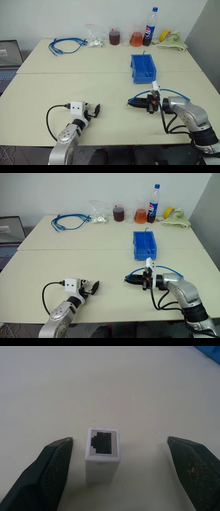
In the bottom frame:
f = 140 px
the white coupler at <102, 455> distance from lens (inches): 3
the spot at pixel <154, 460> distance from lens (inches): 4
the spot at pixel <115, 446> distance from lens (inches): 3
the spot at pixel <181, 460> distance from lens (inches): 3
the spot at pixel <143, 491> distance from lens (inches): 4
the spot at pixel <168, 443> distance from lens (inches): 4
